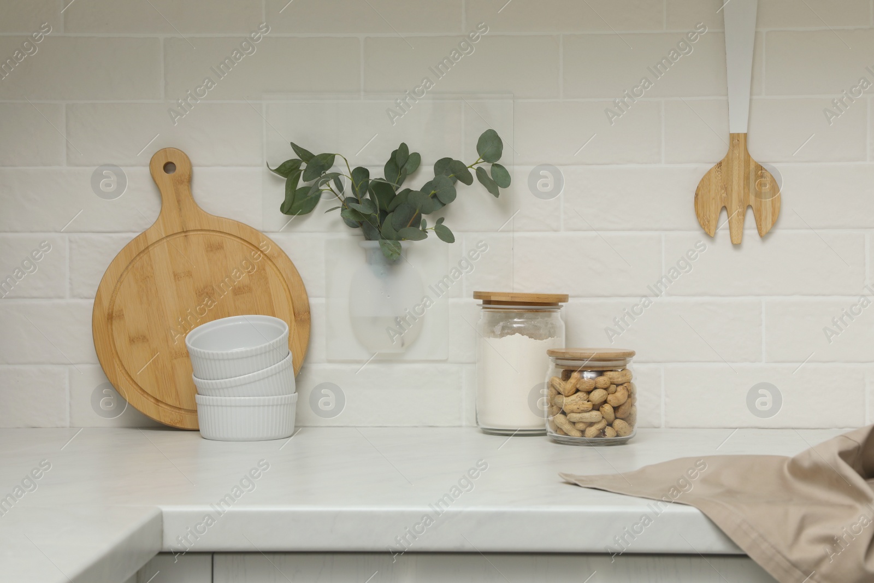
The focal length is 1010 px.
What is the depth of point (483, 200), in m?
1.21
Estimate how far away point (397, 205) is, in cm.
117.9
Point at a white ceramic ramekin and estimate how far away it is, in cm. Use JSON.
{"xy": [237, 346], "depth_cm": 115.1}
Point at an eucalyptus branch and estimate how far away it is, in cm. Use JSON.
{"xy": [387, 190], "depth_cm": 117.9}
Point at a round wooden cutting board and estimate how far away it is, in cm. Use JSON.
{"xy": [186, 294], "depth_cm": 119.4}
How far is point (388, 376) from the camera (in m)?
1.21
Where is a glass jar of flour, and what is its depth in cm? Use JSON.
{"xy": [514, 358], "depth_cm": 111.6}
